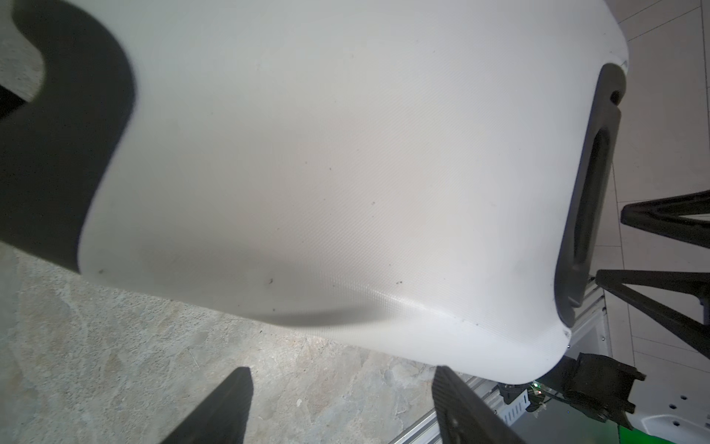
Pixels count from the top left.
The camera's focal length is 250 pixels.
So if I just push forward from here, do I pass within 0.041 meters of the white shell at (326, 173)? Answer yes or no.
no
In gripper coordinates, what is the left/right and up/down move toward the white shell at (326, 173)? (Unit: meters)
The gripper should go 0.008 meters to the left and 0.062 meters up.
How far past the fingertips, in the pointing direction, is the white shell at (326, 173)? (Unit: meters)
0.035 meters or so.
